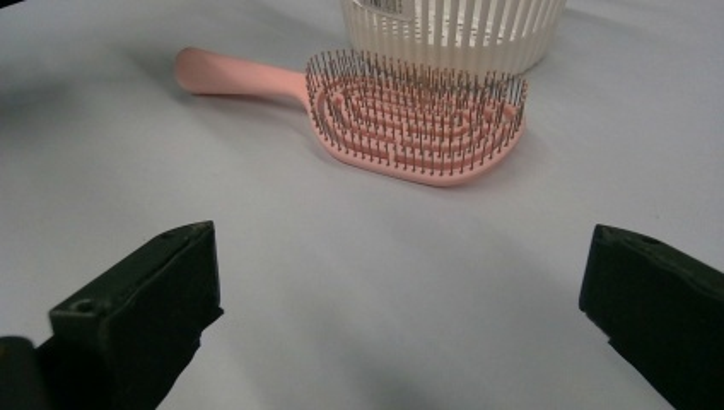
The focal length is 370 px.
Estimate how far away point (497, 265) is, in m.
0.16
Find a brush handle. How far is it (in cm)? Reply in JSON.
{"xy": [212, 72], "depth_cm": 24.1}
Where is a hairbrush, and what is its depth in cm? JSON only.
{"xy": [420, 123], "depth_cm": 20.0}
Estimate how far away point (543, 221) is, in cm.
17.2
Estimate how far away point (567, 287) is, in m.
0.15
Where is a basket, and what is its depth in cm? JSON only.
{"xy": [478, 36], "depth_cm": 20.7}
